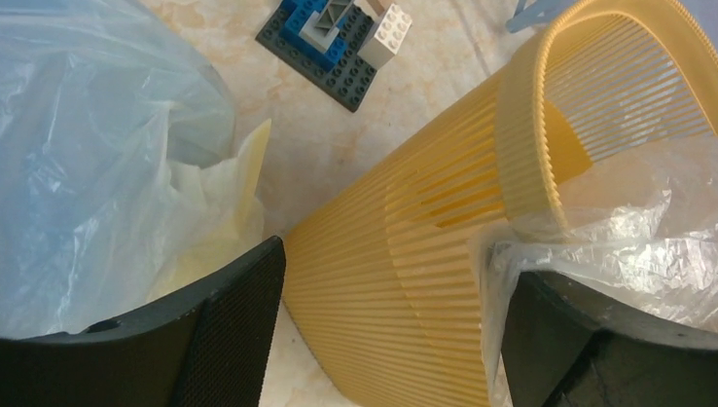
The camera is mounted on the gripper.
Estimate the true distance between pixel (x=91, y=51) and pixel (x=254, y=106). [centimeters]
24.5 cm
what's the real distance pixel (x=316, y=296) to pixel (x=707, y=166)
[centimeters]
24.2 cm
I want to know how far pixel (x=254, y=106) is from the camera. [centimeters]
41.5 cm
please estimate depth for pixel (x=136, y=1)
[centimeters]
21.0 cm
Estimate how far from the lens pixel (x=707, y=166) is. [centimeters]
17.0 cm
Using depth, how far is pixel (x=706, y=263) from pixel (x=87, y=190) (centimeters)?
23.8 cm
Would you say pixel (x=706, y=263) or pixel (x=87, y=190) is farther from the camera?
Pixel (x=87, y=190)
